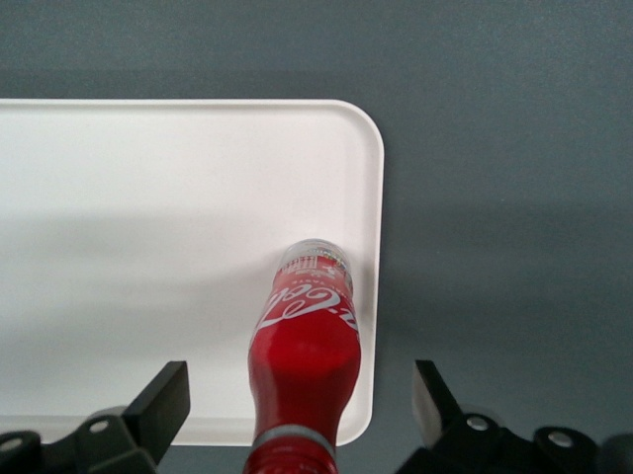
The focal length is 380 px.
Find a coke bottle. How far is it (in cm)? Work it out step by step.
Pixel: (308, 346)
Edge pixels: (248, 355), (360, 360)
Size in the image = sqrt((360 - 248)^2 + (360 - 355)^2) = 112 px
Real size ≈ 4.6 cm
Depth = focal length * real size / size in the image = 380 * 4.6 / 112 = 15.6 cm
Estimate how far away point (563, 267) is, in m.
0.282
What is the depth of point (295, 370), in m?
0.140
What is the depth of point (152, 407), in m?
0.111
